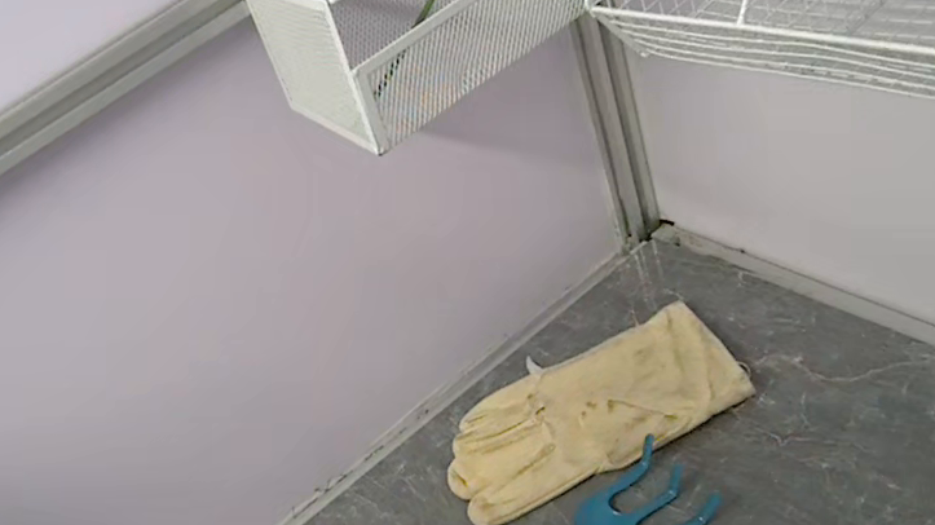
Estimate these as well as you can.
1. wondering how long the cream glove @ column 565, row 426 is
(Unit: cm) Number only.
24.5
